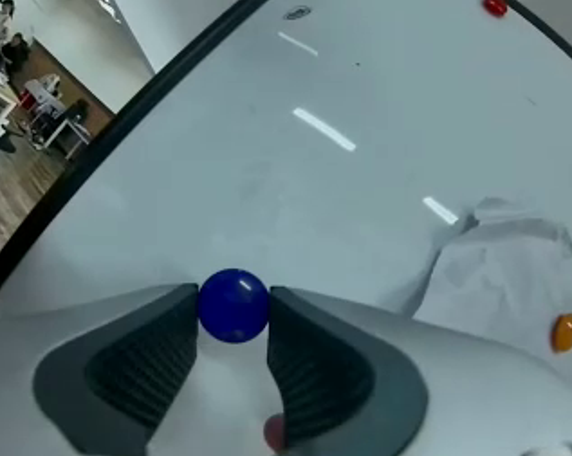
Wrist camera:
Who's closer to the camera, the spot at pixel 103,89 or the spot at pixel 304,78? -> the spot at pixel 304,78
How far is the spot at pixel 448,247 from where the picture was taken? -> 172 millimetres
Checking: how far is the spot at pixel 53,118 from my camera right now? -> 3372 millimetres
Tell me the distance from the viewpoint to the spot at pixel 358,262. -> 168 millimetres
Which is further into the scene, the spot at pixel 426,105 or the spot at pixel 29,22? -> the spot at pixel 29,22
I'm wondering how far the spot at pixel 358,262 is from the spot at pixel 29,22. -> 6025 millimetres
